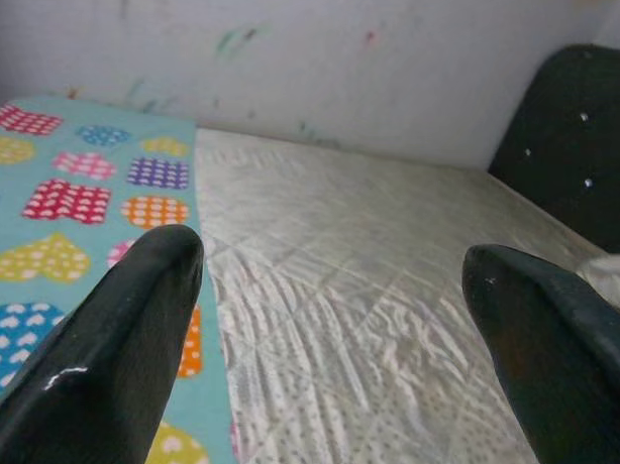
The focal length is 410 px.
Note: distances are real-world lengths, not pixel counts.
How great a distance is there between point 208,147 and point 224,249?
498 mm

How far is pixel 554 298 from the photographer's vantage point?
7.1cm

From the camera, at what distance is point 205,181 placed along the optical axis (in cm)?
97.6

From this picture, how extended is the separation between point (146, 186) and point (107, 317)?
87.8 cm

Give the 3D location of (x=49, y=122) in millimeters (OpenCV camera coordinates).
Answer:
(-631, -266, 988)

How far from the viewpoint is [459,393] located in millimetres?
601

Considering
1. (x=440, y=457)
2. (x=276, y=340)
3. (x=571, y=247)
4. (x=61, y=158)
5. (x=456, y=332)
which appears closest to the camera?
(x=440, y=457)

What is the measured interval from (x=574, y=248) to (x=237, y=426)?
3.940ft

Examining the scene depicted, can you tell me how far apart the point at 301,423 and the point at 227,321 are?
18.7 cm

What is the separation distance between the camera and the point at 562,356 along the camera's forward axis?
6.7cm

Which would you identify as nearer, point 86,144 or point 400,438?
point 400,438

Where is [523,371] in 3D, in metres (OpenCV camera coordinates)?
(0.041, 0.027, 0.078)

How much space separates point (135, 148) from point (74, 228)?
36.9 cm

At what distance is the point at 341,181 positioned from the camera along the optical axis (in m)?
1.21

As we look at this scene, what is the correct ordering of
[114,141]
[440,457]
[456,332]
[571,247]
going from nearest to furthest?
[440,457]
[456,332]
[114,141]
[571,247]

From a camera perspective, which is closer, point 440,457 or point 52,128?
point 440,457

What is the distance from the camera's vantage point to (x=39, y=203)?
727 mm

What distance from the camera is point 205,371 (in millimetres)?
522

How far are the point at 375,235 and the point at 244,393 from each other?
0.55 metres

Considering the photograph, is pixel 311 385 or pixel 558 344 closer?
pixel 558 344

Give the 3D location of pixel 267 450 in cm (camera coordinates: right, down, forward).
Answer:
(-4.8, 24.3, 45.7)

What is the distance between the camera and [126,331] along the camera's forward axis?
63 millimetres

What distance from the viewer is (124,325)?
6.4cm
